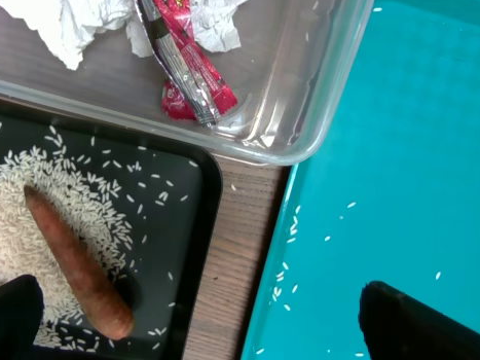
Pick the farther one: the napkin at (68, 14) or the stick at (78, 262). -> stick
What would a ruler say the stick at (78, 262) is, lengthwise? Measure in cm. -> 12.4
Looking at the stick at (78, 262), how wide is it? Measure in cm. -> 2.1
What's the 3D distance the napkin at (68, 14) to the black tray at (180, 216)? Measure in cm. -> 15.3
